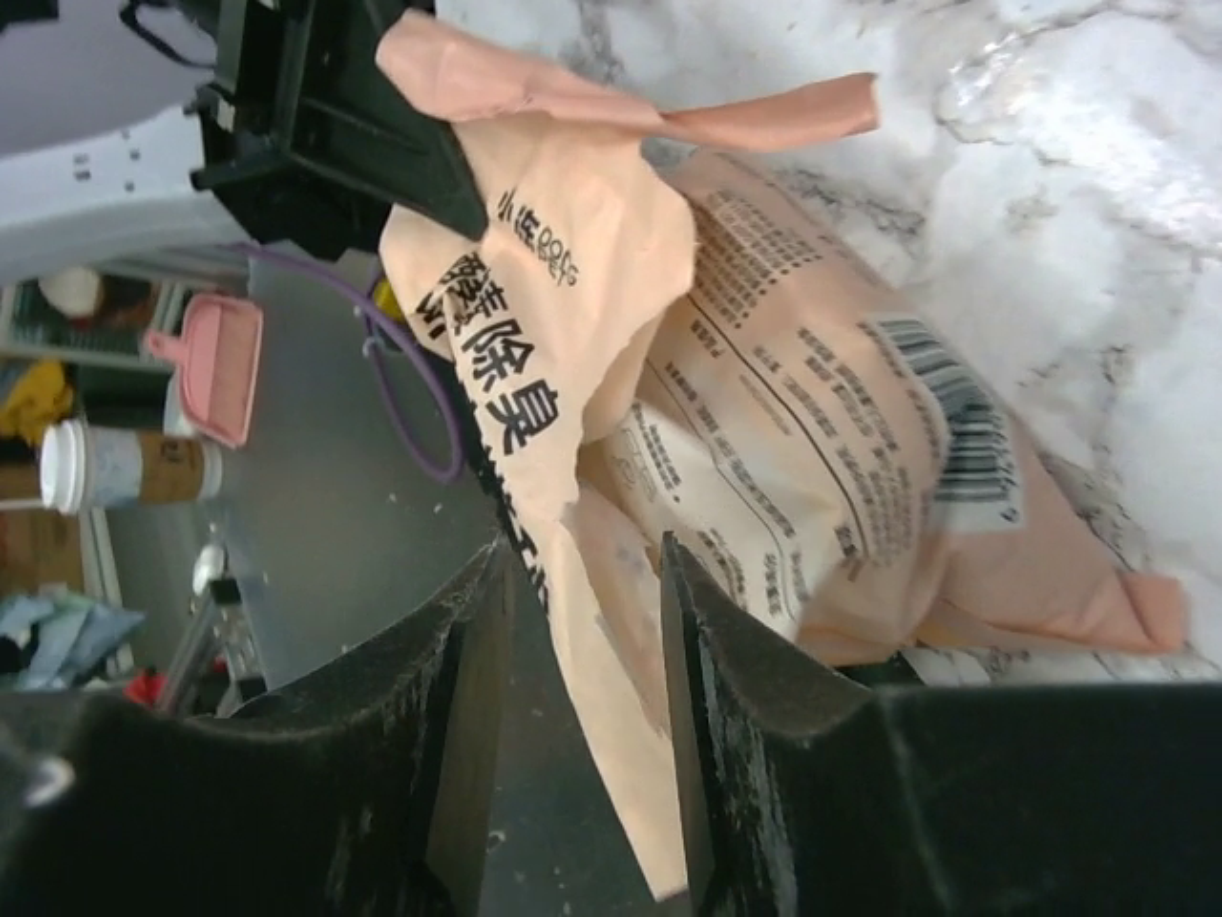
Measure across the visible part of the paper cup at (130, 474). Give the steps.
Physical size ≈ 7.2 cm
Edges: (130, 430), (130, 503)
Size in the image = 503 − 430 = 73 px
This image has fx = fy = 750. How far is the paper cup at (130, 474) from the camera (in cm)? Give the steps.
Depth = focal length × physical size / size in the image = 750 × 7.2 / 73 = 74.0 cm
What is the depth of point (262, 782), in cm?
4.7
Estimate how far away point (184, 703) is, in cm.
80.3
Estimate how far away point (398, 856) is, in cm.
7.4
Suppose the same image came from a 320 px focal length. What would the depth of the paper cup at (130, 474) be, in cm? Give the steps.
Depth = focal length × physical size / size in the image = 320 × 7.2 / 73 = 31.6 cm
